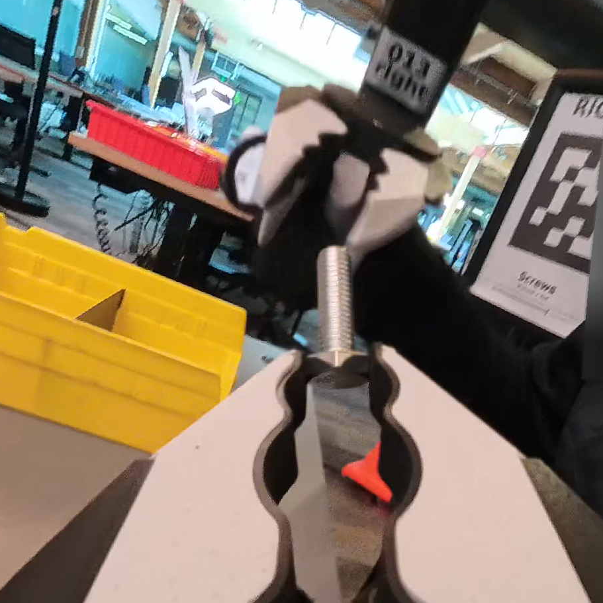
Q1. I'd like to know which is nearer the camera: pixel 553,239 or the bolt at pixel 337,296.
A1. It looks like the bolt at pixel 337,296 is nearer.

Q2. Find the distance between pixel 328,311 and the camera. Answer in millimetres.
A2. 143 mm from the camera.

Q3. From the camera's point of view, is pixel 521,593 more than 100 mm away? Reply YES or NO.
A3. NO.

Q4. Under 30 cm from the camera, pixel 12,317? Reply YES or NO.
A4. NO.

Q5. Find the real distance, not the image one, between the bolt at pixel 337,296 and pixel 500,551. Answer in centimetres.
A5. I'd say 8.5 cm.

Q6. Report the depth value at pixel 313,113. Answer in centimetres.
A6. Maybe 28.1 cm.

